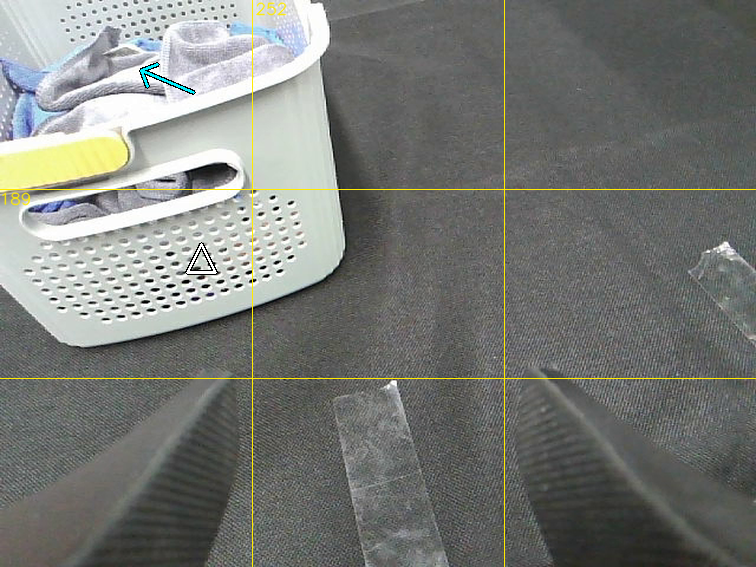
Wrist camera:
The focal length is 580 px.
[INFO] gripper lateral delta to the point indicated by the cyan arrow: 180 millimeters left
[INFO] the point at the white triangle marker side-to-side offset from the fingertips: 111 millimeters left
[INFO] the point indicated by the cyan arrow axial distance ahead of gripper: 390 millimeters
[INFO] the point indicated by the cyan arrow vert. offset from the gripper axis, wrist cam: 46 millimeters up
